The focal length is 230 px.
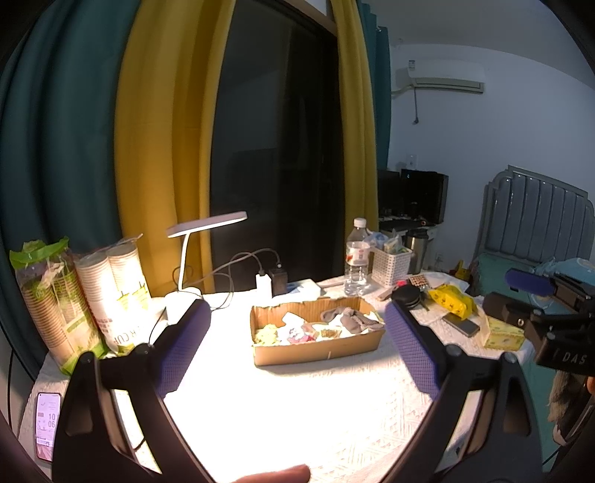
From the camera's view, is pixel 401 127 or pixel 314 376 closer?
pixel 314 376

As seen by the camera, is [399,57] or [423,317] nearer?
[423,317]

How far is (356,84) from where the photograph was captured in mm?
990

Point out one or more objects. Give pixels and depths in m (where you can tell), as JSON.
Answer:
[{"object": "phone", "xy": [47, 424]}, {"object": "white textured tablecloth", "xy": [297, 408], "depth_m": 0.293}, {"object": "shallow cardboard box", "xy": [316, 351], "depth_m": 0.385}]

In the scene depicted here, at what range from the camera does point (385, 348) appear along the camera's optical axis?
42.7 cm

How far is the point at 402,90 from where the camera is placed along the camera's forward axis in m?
1.824

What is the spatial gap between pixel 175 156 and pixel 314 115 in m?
0.809

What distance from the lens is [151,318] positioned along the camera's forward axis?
0.408 m

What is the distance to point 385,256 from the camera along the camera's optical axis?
66.8 cm

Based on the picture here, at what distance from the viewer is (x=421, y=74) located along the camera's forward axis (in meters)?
1.578

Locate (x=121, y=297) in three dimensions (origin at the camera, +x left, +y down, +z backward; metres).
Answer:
(0.334, 0.110, -0.332)

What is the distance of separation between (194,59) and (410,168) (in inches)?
82.89

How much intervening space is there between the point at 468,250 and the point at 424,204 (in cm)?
73.3

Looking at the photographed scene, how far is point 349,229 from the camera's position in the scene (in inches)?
48.32

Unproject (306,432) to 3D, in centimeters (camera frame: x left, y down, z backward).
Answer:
(-1.7, 28.7, -24.8)

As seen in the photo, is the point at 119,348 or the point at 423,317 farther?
the point at 423,317

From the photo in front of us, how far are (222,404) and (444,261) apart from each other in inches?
94.13

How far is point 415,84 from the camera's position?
169.7cm
